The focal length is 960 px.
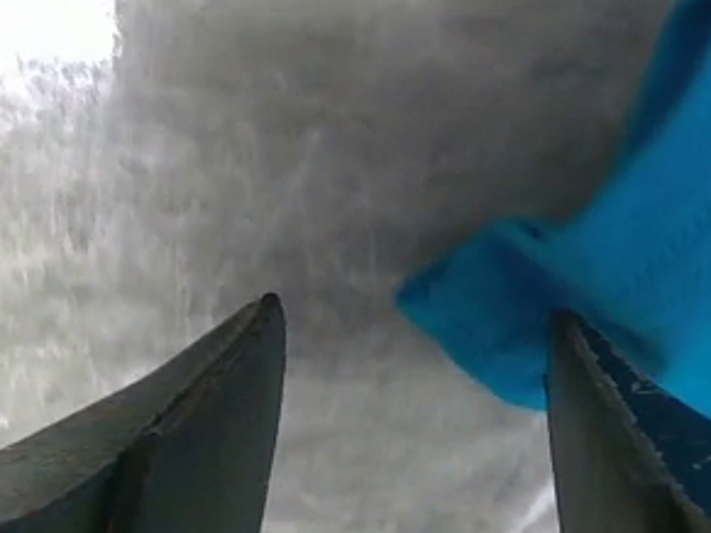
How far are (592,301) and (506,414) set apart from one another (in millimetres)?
43

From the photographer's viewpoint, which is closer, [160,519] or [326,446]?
[160,519]

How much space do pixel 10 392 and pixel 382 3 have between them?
0.295ft

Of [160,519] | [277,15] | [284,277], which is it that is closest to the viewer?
[160,519]

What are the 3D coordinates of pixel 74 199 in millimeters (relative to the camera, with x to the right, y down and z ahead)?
(-42, -10, 148)

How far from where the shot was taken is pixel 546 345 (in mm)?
151

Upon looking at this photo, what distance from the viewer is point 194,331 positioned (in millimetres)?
162

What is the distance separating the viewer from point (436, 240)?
155 mm

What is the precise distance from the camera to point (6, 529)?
0.217 ft

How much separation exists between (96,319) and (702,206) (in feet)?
0.315

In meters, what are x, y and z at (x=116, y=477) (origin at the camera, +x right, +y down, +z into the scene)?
(-0.020, 0.018, 0.085)

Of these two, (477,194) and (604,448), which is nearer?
(604,448)

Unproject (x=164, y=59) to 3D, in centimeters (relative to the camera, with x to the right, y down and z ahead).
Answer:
(-2.7, -2.9, 13.7)

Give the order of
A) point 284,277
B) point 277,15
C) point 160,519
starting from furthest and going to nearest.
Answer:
point 284,277
point 277,15
point 160,519

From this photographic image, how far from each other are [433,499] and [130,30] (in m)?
0.104

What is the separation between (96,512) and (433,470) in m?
0.111

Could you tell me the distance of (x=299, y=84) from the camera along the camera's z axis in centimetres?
14.0

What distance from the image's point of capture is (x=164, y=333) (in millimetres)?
162

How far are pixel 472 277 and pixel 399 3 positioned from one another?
0.143ft

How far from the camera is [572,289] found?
13.9 centimetres

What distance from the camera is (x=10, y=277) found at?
15.4 cm

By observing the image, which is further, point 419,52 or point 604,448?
point 419,52

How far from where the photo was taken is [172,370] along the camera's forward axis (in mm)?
117
